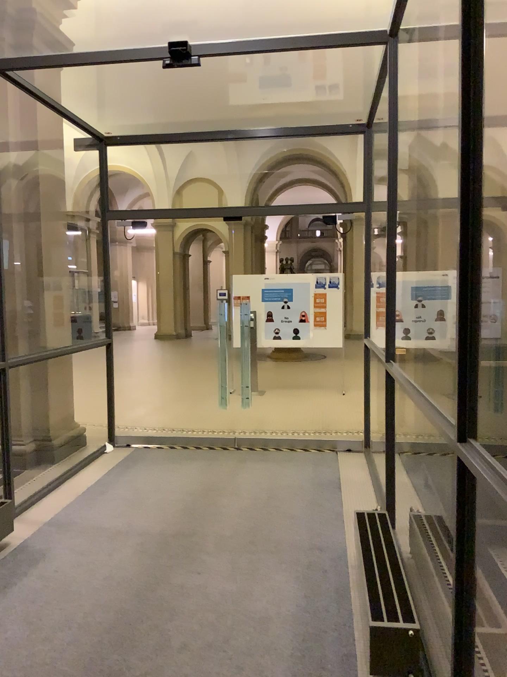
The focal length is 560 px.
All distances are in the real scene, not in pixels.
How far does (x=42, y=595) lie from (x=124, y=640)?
660 mm

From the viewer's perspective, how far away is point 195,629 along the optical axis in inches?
105

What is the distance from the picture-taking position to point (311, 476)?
483 cm

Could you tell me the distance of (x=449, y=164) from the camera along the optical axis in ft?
16.4

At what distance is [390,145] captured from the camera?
3.58m

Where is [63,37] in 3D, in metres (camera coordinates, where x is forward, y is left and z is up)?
(3.55, 1.20, 1.86)

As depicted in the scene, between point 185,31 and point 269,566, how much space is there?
332 centimetres

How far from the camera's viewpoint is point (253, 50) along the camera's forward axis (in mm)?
3707

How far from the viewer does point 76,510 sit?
4.12 metres

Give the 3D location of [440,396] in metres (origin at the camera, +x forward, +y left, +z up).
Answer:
(2.36, -0.79, -0.28)

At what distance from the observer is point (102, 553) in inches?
137

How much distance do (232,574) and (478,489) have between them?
1.88 meters

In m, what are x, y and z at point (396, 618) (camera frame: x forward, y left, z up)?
(2.30, -0.59, -1.18)

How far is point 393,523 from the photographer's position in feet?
10.3

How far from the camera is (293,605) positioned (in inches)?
112
